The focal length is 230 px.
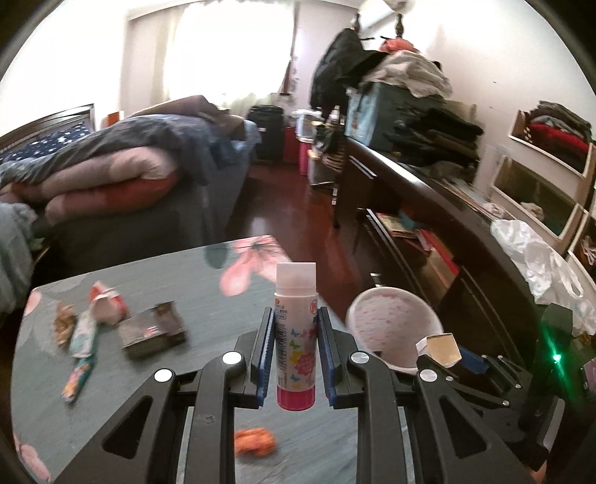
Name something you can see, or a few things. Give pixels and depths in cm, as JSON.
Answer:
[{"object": "floral table", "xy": [209, 283], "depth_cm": 33.7}, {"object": "crumpled carton", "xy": [106, 305], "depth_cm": 22.6}, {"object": "orange scrap", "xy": [255, 441], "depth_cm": 15.5}, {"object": "bin", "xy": [391, 328], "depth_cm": 54.0}, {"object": "dark wrapper box", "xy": [153, 331], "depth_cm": 22.5}, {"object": "bed", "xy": [112, 179], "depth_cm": 41.9}]

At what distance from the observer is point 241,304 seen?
1.026 feet

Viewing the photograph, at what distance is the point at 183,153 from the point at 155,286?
33.2 centimetres

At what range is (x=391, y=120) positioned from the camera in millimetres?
805

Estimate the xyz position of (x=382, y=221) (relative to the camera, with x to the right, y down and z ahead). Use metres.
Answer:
(0.366, -0.143, 0.896)

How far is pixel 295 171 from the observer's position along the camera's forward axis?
252.0 centimetres

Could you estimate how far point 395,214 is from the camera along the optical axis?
0.975 metres

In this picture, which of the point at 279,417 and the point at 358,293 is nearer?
the point at 279,417

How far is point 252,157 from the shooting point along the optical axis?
1924 millimetres

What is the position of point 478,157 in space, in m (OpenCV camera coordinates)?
(0.652, -0.349, 0.556)

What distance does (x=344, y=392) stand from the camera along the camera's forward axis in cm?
6.3

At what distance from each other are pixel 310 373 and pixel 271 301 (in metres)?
0.222

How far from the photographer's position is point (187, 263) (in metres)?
0.365

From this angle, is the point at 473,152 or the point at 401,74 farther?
the point at 401,74

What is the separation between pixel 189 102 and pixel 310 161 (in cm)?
171.6

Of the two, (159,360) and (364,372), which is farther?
(159,360)

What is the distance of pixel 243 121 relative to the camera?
0.841m

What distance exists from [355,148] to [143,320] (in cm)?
122.3
